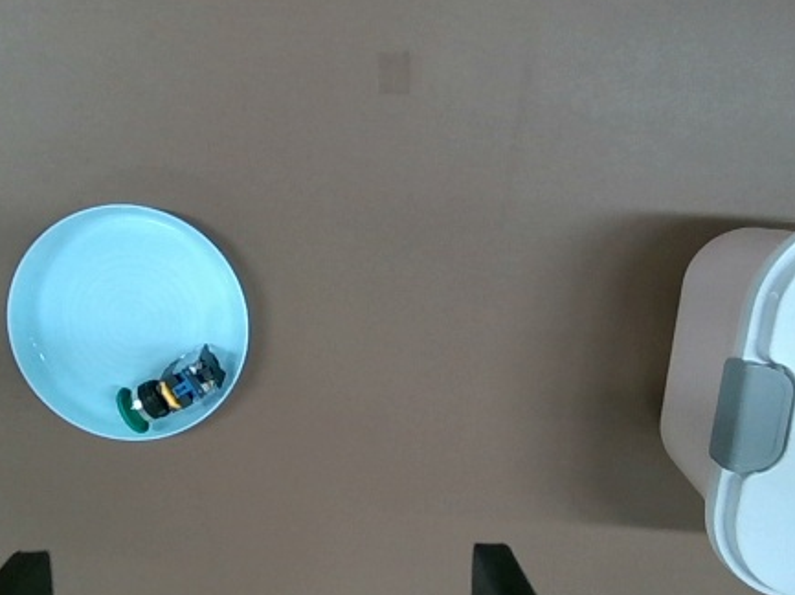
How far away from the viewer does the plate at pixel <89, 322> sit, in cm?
55.6 cm.
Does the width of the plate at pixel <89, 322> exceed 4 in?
Yes.
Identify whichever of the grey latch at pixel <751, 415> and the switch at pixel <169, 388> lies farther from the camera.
The switch.
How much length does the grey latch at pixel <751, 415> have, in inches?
2.5 in.
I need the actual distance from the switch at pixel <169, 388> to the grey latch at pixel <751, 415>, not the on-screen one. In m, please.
0.372 m.
